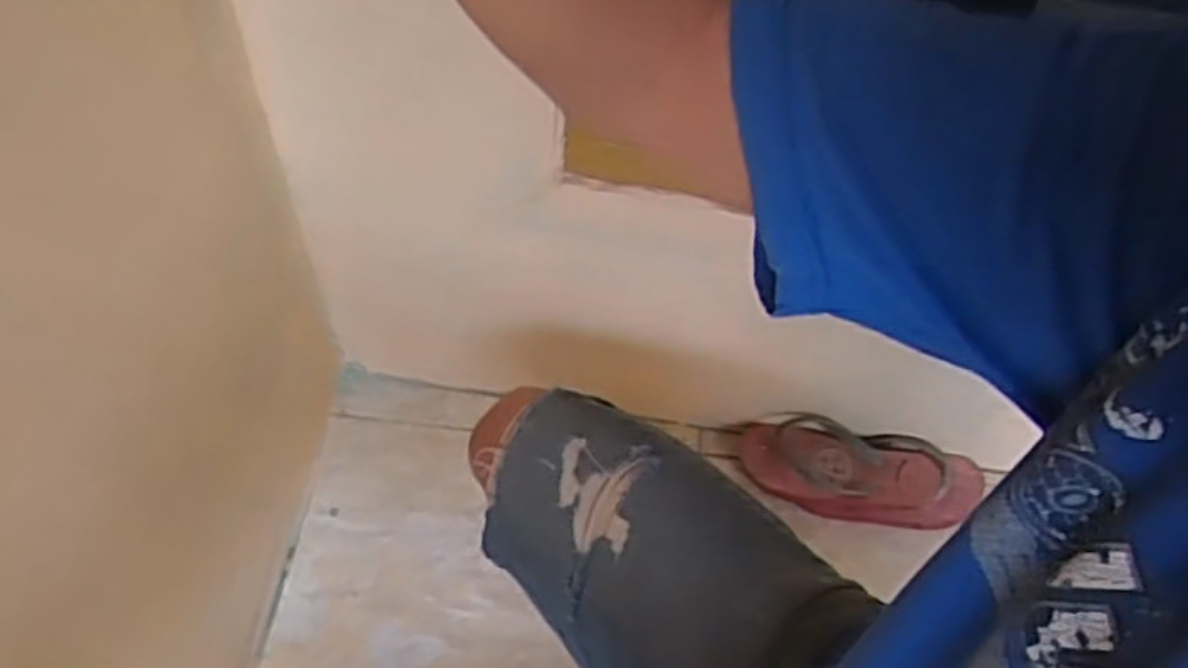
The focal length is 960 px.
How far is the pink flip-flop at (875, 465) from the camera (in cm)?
98.7
